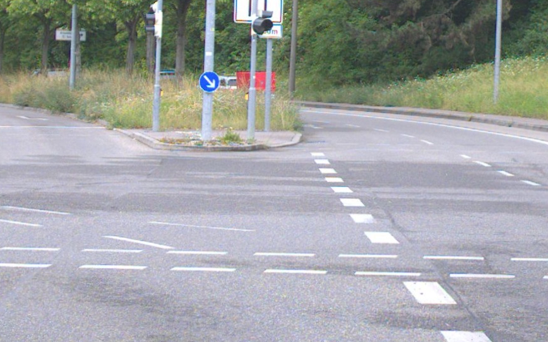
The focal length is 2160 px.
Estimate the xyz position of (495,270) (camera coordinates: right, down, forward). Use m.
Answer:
(1.71, 0.76, 16.70)

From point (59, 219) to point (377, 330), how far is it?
10.2 meters

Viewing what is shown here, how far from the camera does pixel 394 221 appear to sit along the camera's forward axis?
22751 mm

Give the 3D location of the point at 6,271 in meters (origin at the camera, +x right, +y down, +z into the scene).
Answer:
(-1.98, 0.74, 16.05)

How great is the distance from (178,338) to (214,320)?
1035 mm

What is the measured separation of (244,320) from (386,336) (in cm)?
110

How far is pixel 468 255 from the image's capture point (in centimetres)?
1819

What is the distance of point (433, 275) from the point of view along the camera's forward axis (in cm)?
1624

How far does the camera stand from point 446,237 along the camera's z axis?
66.9 feet

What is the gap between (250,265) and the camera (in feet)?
55.3

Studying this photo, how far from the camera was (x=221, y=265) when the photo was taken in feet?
55.2

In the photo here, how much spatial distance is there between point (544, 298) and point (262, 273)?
8.23 feet

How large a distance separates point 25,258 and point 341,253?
8.86ft

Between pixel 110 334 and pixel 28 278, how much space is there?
10.9 feet

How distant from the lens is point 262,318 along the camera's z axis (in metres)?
13.1

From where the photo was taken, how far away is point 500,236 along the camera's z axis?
68.4ft

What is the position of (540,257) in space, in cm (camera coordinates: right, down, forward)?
(224, 72, 1823)

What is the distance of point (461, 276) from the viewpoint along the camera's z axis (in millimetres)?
16278
